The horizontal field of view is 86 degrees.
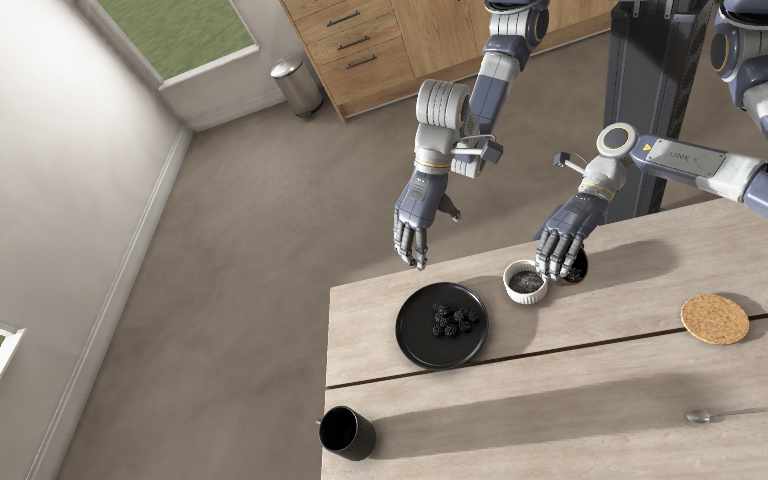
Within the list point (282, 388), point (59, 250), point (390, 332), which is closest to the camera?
point (390, 332)

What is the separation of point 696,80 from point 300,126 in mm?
2395

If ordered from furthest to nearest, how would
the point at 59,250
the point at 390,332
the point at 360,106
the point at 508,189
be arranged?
the point at 360,106 > the point at 59,250 > the point at 508,189 > the point at 390,332

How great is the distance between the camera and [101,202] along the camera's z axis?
8.395 feet

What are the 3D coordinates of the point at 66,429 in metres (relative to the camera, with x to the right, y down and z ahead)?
(-1.582, 0.944, 2.042)

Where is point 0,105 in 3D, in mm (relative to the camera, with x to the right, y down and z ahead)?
(-1991, -698, 2127)

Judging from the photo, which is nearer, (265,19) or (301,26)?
(301,26)

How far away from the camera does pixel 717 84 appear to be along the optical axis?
1974 millimetres

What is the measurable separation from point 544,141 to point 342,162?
3.946 ft

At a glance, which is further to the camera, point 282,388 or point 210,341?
point 210,341

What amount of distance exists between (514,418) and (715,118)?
1894mm

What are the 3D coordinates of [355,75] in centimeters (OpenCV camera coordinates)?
(-18.0, -103.8, 258.5)

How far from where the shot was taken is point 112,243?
100.93 inches

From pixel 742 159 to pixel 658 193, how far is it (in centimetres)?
70.8

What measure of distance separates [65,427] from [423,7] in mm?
2879

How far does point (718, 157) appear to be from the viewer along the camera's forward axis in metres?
0.614

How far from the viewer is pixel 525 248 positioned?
0.975 m

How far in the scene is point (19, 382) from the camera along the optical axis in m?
1.914

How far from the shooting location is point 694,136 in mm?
1850

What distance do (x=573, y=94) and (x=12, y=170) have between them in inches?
117.98

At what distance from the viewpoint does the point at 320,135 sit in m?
2.884

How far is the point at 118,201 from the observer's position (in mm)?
2681

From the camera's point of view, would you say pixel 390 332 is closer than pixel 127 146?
Yes
